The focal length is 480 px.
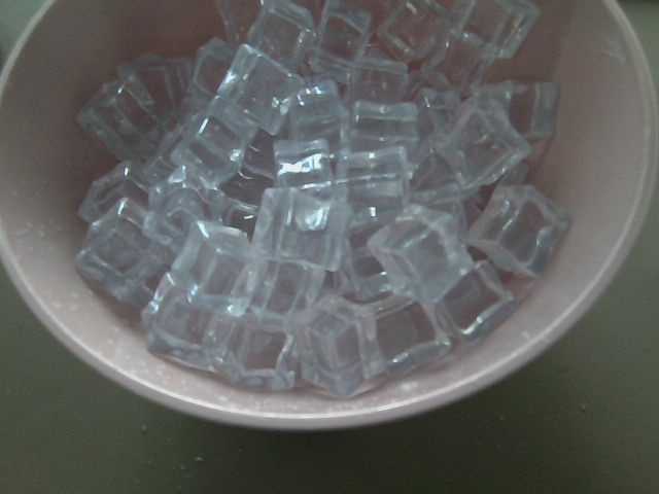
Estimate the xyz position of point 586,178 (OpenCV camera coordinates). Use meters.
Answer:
(0.089, -0.025, 0.166)

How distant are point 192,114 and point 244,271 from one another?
0.075 metres

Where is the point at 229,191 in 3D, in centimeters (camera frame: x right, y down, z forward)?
(-3.9, -2.2, 18.5)

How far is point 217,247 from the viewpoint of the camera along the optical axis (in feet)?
0.510

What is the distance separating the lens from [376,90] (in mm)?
192

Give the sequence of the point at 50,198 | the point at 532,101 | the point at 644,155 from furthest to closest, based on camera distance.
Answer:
the point at 532,101 > the point at 50,198 > the point at 644,155

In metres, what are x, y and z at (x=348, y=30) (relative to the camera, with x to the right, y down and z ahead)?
(0.008, -0.095, 0.207)

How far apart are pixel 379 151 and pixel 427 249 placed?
0.043m

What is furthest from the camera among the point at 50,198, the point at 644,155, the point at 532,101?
the point at 532,101

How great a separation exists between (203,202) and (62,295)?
0.056m

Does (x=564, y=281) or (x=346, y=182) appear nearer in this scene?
(x=564, y=281)

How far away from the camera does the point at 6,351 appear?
0.222m

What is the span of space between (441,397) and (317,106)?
117mm

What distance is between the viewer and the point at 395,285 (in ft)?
0.522

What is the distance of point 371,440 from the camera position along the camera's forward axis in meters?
0.199

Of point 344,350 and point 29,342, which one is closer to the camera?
point 344,350

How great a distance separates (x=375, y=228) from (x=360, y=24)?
3.90 inches

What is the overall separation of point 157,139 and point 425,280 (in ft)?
0.394

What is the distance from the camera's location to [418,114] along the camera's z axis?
184 mm

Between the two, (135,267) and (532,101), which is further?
(532,101)

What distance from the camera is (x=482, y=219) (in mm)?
169

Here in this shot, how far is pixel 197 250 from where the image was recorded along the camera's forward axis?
15.9cm

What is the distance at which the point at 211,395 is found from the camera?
12.9 cm
